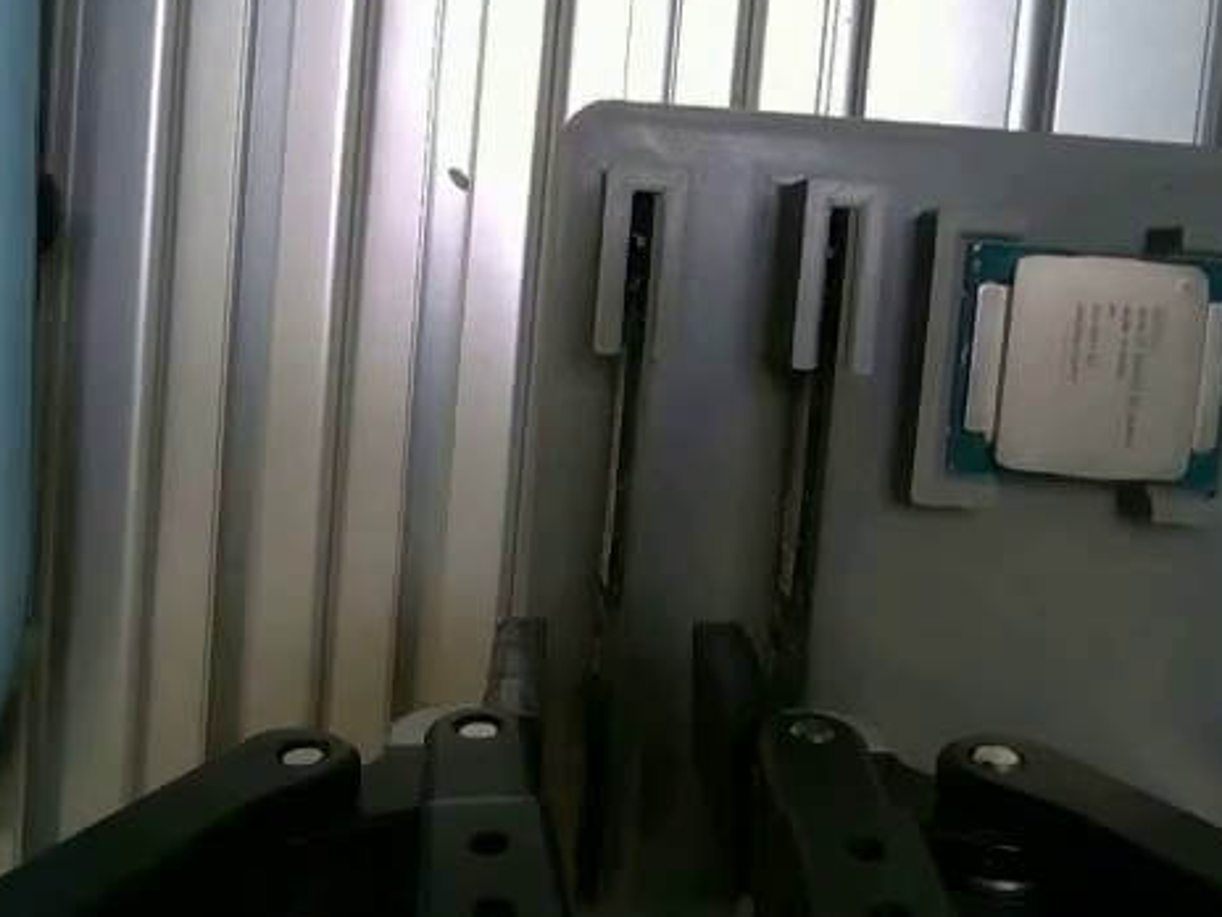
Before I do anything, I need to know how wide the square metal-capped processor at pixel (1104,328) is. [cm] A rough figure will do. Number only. 4
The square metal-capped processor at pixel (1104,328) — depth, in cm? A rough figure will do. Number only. 20
